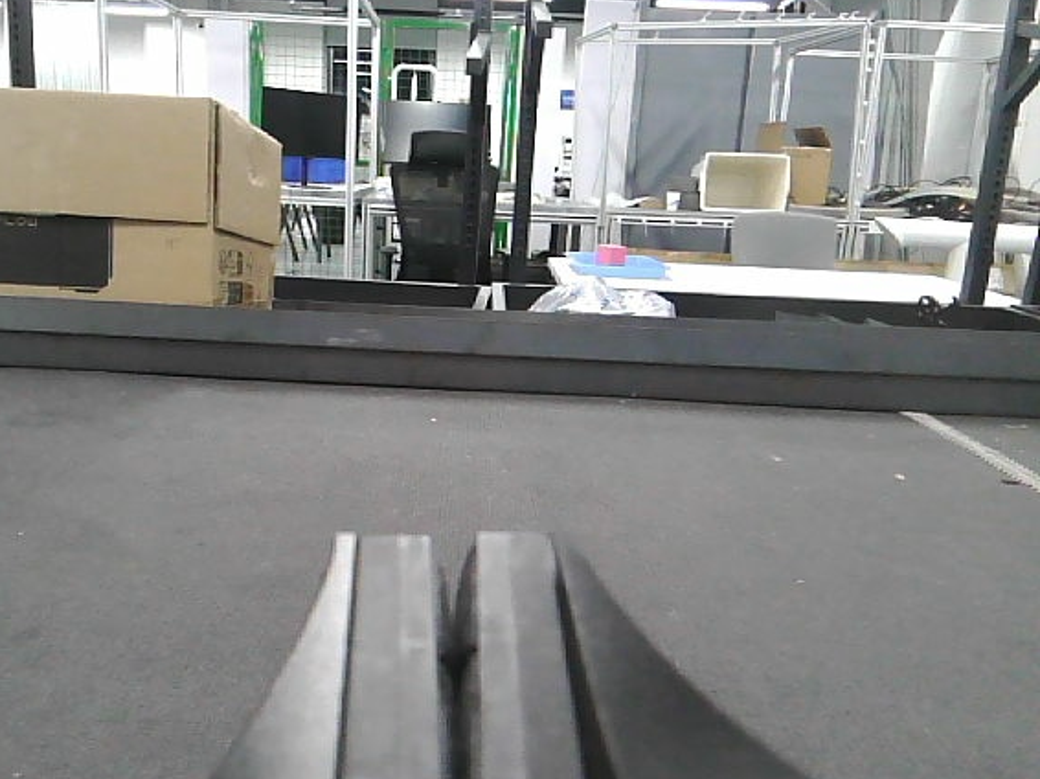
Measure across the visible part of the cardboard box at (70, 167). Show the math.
Real size ≈ 20.5 cm
Endpoints: (64, 295), (75, 93)
Apparent size = √((75 − 64)² + (295 − 93)²) = 202 px
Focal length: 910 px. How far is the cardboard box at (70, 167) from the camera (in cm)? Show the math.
Depth = focal length × real size ÷ apparent size = 910 × 20.5 ÷ 202 = 92.4 cm
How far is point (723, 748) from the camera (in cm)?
7.7
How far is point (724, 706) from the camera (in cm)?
42.5
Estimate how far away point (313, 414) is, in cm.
83.0
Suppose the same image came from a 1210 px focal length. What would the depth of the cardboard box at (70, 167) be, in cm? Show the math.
Depth = focal length × real size ÷ apparent size = 1210 × 20.5 ÷ 202 = 122.8 cm
